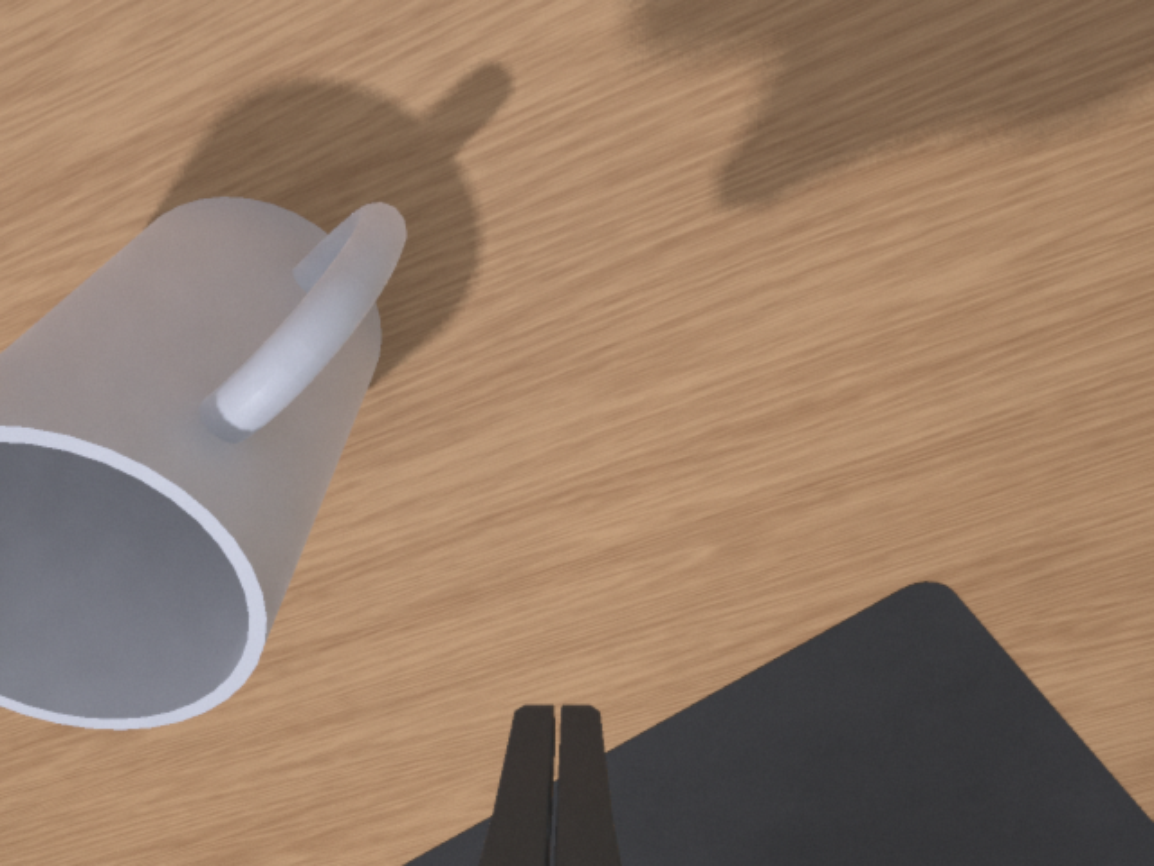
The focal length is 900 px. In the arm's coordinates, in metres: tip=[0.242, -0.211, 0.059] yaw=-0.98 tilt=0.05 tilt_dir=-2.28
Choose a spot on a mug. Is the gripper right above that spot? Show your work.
Mug: pixel (145, 406)
Spot straight below the gripper: (569, 313)
Offset right in the image ~ -0.070 m
Offset up in the image ~ 0.027 m, ignoring height (the point only appears below the landing spot because of the viewpoint)
Image right, in the arm's axes = (cos(yaw), sin(yaw)) = (cos(-0.98), sin(-0.98)) = (0.557, -0.830)
Image up, in the arm's axes = (-sin(yaw), cos(yaw)) = (0.830, 0.557)
Move = offset right * image right + offset up * image up = -0.070 * (0.557, -0.830) + 0.027 * (0.830, 0.557) = (-0.017, 0.073) m
New position = tip + move = (0.242, -0.211) + (-0.017, 0.073) = (0.225, -0.138) m
Length of the move = sqrt((-0.017)**2 + 0.073**2) = 0.075 m
Lined up (within 0.02 m)? 0.075 >= 0.02, so no
